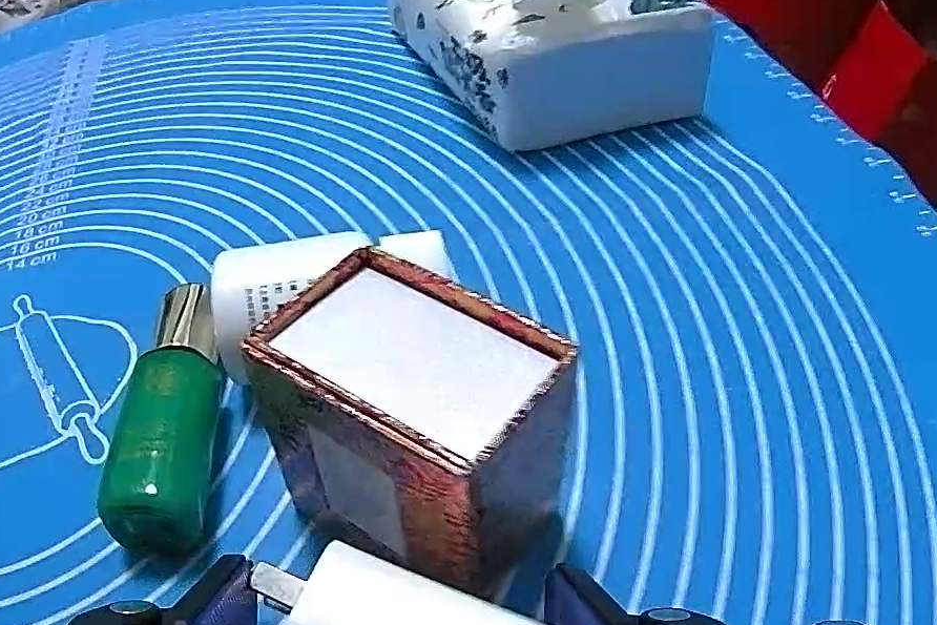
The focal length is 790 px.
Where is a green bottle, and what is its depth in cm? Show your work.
Location: (158, 439)
Endpoints: (118, 414), (219, 425)
Size in the image = sqrt((219 - 118)**2 + (425 - 414)**2) = 102 px
Physical size ~ 2.6 cm
Depth = focal length * physical size / size in the image = 790 * 2.6 / 102 = 20.1 cm
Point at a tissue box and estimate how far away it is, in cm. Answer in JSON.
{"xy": [546, 50], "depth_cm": 25.1}
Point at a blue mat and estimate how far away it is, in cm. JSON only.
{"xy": [777, 345], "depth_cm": 21.5}
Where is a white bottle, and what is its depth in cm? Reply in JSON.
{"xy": [268, 282], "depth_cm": 19.6}
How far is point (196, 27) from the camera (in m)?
0.394
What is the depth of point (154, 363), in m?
0.201
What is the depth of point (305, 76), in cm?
33.9
